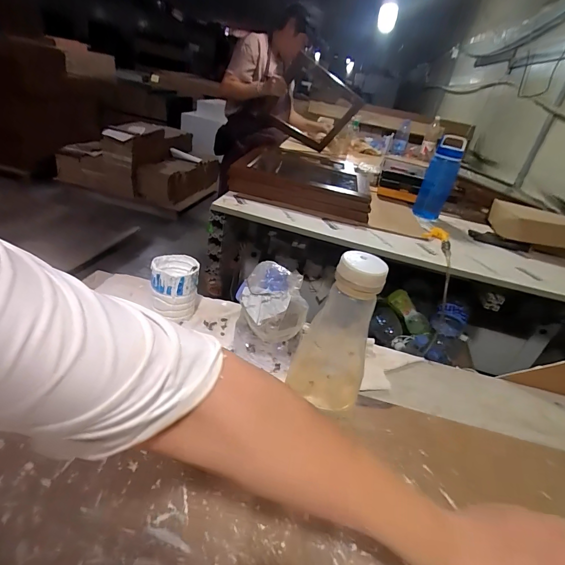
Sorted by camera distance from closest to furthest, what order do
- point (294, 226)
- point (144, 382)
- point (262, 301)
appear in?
point (144, 382), point (262, 301), point (294, 226)

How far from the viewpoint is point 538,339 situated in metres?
1.345

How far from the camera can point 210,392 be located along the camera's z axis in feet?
0.699

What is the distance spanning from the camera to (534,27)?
1847 millimetres

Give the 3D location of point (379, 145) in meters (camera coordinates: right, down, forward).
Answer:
(0.671, -0.947, 2.448)

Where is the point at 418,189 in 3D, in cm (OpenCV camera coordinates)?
(55.1, -37.5, 143.4)

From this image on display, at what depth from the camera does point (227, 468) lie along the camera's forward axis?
22.4 cm

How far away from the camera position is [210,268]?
1267 mm

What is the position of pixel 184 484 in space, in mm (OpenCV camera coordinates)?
(-92, 188, 331)

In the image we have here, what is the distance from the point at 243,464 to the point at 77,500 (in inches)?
7.38

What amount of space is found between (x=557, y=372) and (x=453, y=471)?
0.995 feet

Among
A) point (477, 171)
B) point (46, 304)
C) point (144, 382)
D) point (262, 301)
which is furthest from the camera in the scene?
point (477, 171)

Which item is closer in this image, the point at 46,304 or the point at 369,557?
the point at 46,304

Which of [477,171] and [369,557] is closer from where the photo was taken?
[369,557]

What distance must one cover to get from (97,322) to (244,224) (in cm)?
133.3

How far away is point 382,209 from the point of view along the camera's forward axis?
1533mm

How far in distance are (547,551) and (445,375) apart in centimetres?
31.4

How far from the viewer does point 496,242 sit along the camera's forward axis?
1.216m

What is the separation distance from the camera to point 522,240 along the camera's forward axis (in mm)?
1211

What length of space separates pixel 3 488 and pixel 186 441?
0.685 feet

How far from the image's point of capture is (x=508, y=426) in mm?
479

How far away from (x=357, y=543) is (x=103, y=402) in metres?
0.268

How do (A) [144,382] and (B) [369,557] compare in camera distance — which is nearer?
(A) [144,382]
